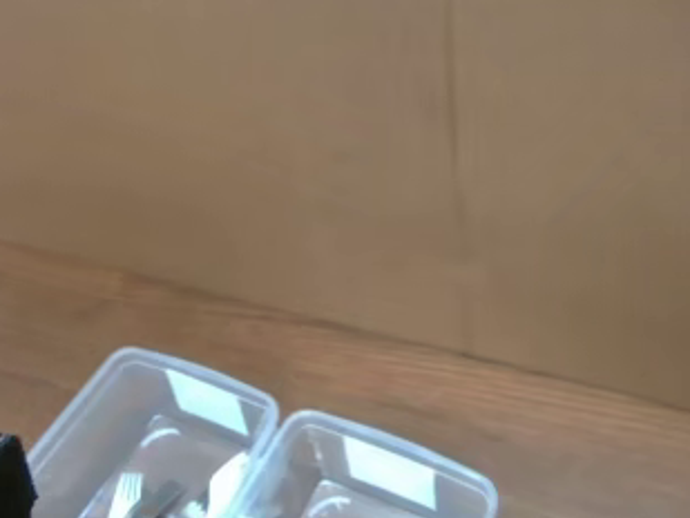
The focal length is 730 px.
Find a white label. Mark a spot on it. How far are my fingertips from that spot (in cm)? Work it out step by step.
Where the fingertips would meet: pixel (364, 464), depth ≈ 9.5 cm
White label: pixel (385, 469), depth ≈ 60.4 cm
Forward = object depth - fingertip depth = 60.4 - 9.5 = 50.9 cm
Right of the fingertips ≈ 1.6 cm
Down from the fingertips ≈ 19.2 cm
Total distance = √(forward² + right² + down²) = √(50.9² + 1.6² + 19.2²) = 54.4 cm
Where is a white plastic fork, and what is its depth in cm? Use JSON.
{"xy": [128, 490], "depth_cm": 68.0}
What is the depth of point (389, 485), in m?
0.617
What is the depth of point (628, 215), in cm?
54.1
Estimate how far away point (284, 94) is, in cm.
59.2
